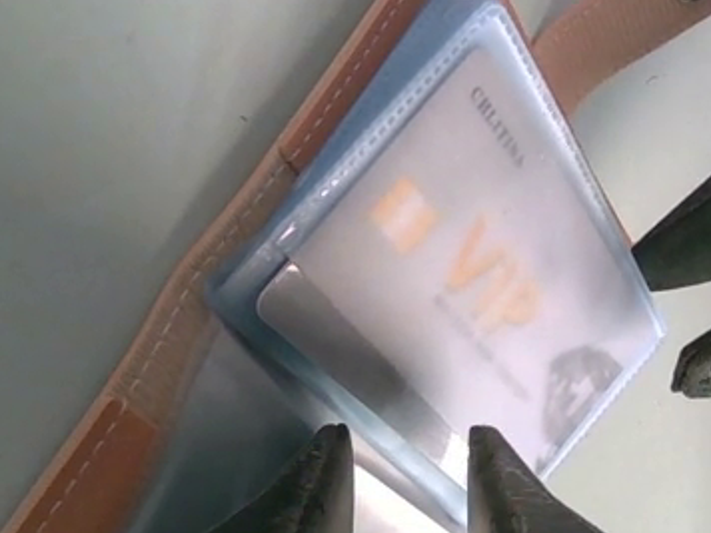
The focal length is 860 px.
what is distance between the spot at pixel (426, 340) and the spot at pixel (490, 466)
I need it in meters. 0.034 m
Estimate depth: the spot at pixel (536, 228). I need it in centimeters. 15.3 cm
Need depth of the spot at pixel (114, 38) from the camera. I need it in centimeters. 11.6 cm
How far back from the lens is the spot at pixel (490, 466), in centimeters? 11.7 cm
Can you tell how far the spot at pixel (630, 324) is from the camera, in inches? 7.0 in
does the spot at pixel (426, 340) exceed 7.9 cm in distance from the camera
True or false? true
